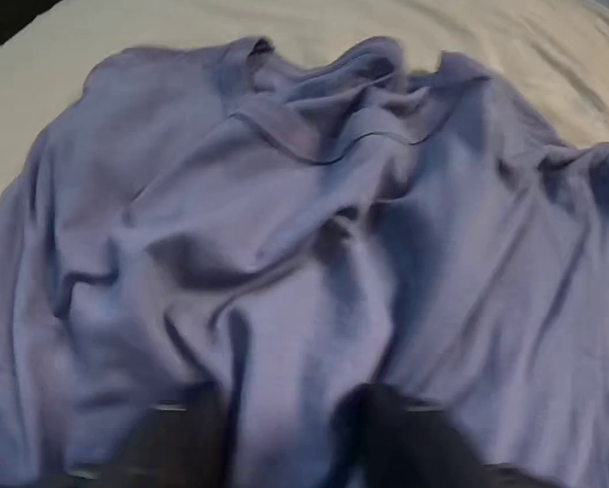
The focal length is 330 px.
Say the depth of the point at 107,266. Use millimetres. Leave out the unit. 139
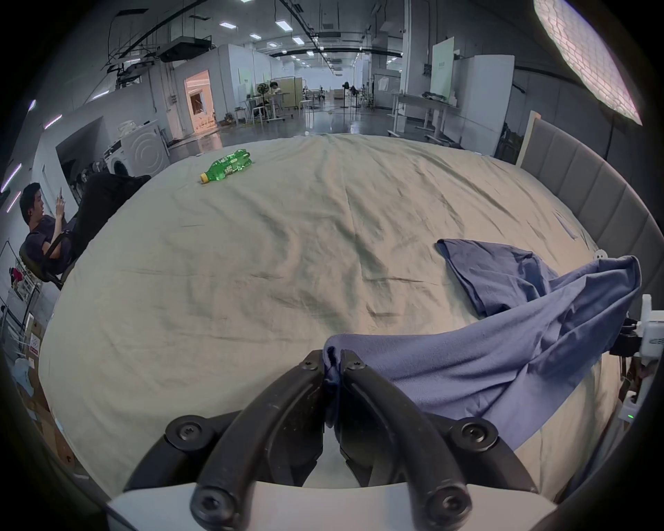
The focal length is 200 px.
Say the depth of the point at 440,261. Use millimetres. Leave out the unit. 249
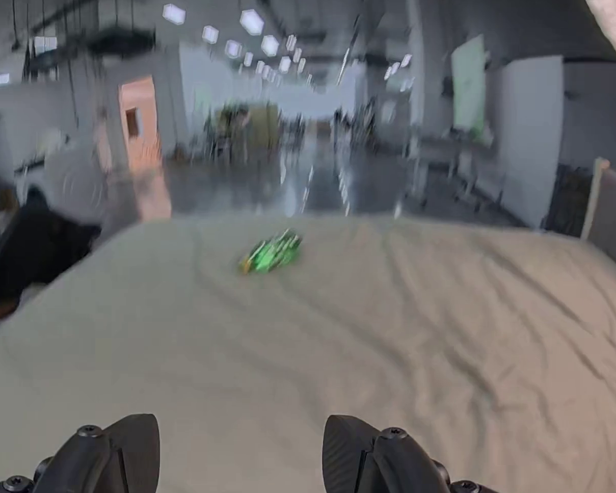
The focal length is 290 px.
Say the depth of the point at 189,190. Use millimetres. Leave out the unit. 3767
